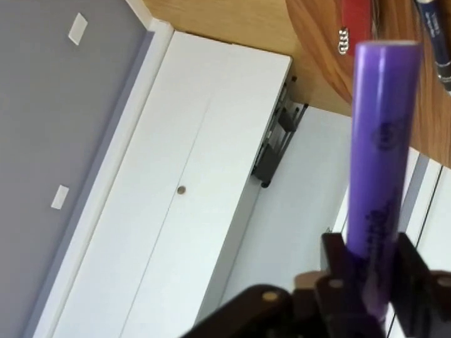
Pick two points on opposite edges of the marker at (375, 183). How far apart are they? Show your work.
Actual span: about 1.6 cm
Endpoints: (349, 181), (403, 186)
Apparent span = sqrt((403 - 349)^2 + (186 - 181)^2) = 54 px
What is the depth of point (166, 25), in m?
2.608
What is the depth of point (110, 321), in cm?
230.0
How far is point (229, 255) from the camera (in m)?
2.531
